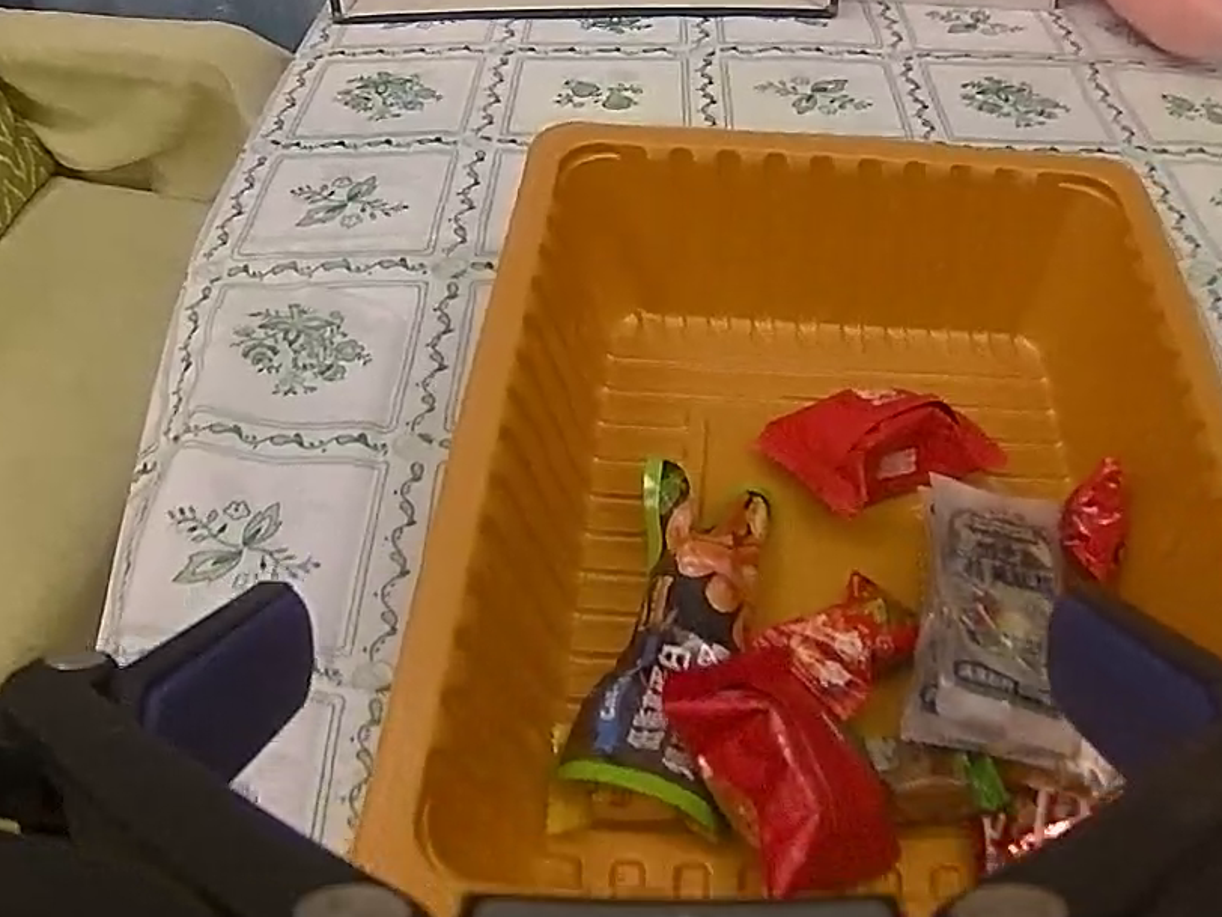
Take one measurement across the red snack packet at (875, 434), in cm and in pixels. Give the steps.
Physical size ≈ 3.5 cm
Edges: (861, 388), (893, 494)
Size in pixels = √((893 − 861)² + (494 − 388)²) = 111 px
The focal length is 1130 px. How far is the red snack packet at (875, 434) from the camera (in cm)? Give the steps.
Depth = focal length × physical size ÷ size in pixels = 1130 × 3.5 ÷ 111 = 35.6 cm
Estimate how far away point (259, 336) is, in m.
0.401
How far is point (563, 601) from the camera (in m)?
0.315
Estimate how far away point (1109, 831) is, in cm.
6.8
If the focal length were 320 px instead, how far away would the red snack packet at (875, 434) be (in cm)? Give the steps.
Depth = focal length × physical size ÷ size in pixels = 320 × 3.5 ÷ 111 = 10.1 cm
